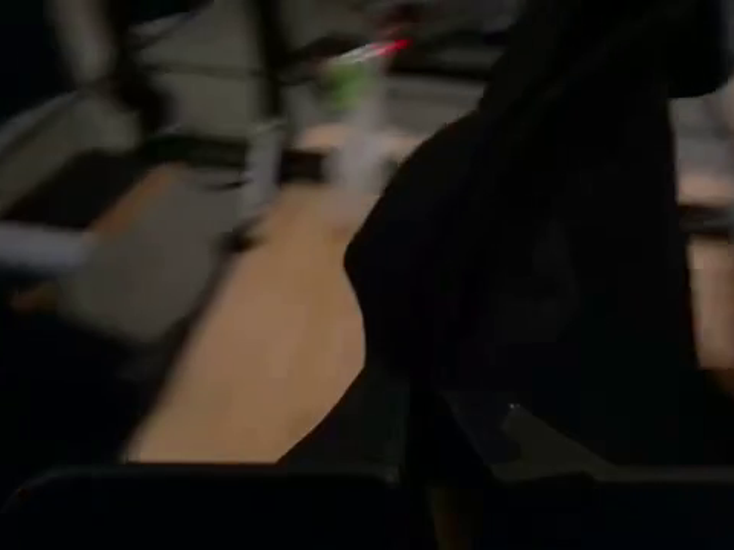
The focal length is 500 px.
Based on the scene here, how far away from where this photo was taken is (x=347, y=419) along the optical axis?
70 millimetres

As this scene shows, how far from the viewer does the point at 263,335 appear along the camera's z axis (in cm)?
61.1

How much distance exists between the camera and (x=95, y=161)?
2205 millimetres

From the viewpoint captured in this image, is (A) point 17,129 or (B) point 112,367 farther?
(A) point 17,129

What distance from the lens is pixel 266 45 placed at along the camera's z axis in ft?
2.21

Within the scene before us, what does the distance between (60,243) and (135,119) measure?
23.5 centimetres

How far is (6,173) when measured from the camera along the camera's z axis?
2156mm

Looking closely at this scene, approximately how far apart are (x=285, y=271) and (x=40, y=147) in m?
2.23

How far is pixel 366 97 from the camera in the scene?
0.62 meters

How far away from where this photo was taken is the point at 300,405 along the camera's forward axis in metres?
0.55

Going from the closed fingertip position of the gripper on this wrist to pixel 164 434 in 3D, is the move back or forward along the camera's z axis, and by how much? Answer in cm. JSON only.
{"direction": "forward", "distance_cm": 40.7}

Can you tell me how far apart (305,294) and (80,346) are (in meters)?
0.28

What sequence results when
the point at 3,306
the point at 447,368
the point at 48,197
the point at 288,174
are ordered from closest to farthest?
the point at 447,368 < the point at 3,306 < the point at 288,174 < the point at 48,197

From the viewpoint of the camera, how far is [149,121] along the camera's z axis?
81.9cm

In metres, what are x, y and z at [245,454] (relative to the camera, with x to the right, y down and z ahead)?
(-0.125, 0.184, 0.505)

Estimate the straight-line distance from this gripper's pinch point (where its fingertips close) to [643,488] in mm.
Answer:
75

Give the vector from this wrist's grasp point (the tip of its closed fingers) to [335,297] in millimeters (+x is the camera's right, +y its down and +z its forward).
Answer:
(-51, 10, 547)

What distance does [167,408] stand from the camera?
21.15 inches

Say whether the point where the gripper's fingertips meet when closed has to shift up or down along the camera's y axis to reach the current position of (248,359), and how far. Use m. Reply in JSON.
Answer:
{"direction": "down", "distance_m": 0.081}

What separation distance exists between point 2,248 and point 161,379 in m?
0.40

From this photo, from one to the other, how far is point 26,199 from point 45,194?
7.2cm

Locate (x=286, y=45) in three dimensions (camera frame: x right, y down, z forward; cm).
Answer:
(-11.0, -31.3, 67.5)

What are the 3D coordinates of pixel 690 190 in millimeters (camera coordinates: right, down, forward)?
(534, -140, 820)

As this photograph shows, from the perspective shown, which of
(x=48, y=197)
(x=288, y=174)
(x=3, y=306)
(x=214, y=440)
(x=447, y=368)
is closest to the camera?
(x=447, y=368)

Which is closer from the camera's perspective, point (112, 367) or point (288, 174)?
point (112, 367)

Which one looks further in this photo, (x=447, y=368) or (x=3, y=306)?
(x=3, y=306)
